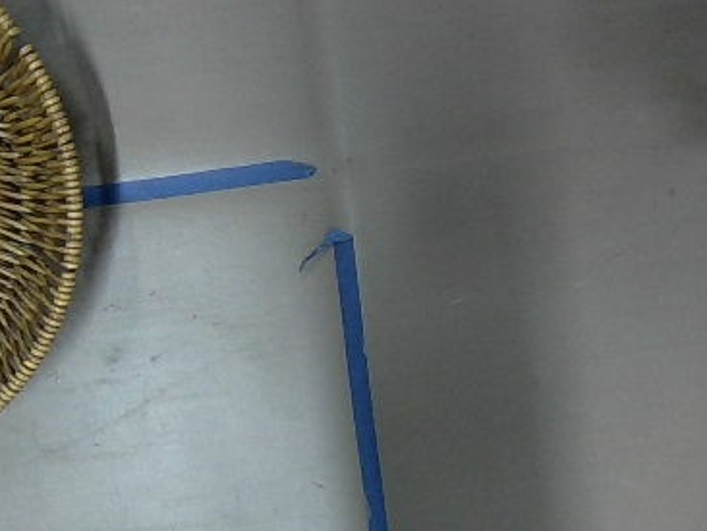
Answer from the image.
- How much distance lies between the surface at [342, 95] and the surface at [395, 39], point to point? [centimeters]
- 3.5 cm
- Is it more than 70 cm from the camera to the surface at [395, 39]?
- no
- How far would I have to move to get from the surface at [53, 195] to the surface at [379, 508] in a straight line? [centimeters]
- 21.9 cm
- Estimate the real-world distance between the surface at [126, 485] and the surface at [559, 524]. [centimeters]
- 22.1 cm
